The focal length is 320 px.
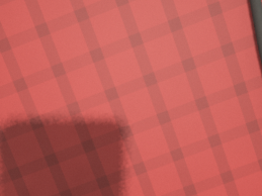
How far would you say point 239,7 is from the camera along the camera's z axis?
0.491ft

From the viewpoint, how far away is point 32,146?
0.145 meters

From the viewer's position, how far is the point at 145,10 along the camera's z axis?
0.483 feet

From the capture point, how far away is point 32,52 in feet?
0.475

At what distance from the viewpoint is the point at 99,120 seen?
0.147 metres

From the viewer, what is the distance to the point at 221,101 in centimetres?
15.0

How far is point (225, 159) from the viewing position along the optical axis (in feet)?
0.495
